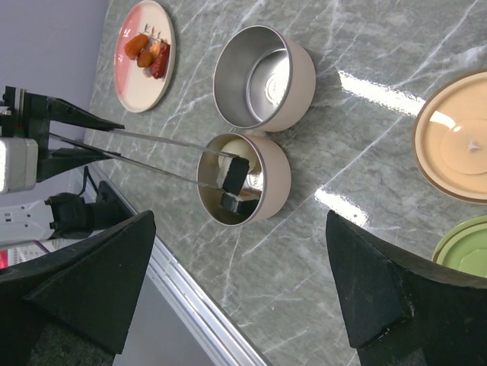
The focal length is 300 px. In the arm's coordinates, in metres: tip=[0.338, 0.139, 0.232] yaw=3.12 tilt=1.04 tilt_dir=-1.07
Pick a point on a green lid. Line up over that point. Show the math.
Green lid: at (460, 251)
Where the gripper would land: (380, 194)
Error right in the image ≈ 0.072 m
Error up in the image ≈ -0.046 m
Image right, in the arm's axes = (cos(yaw), sin(yaw)) = (cos(3.12), sin(3.12)) = (-1.000, 0.022)
Image up, in the arm's axes = (-sin(yaw), cos(yaw)) = (-0.022, -1.000)
Move = error right · image right + error up · image up = 0.072 · (-1.000, 0.022) + (-0.046) · (-0.022, -1.000) = (-0.071, 0.048) m
Target = tip + move = (0.338, 0.139) + (-0.071, 0.048) = (0.267, 0.187) m
Distance to move = √((-0.071)² + 0.048²) = 0.086 m
Lined up before the move (within 0.02 m)? 0.086 ≥ 0.02, so no
